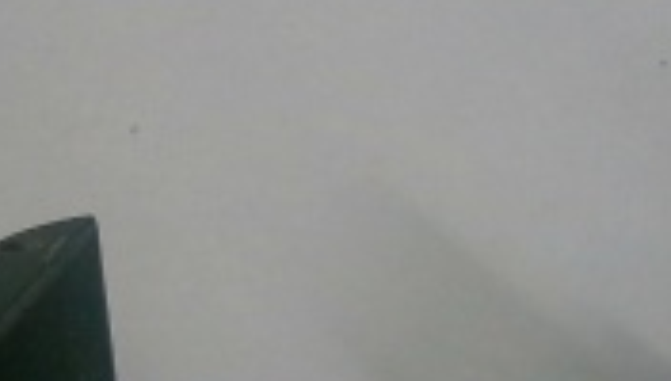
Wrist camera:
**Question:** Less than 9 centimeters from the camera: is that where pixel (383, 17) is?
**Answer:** No.

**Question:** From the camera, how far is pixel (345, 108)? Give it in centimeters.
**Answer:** 17.2 centimeters.

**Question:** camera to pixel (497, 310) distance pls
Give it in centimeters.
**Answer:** 13.7 centimeters.

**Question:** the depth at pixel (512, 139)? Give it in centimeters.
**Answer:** 15.4 centimeters.

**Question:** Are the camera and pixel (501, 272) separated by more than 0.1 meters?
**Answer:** Yes.

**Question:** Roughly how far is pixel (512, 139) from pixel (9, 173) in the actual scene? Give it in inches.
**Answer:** 4.7 inches.

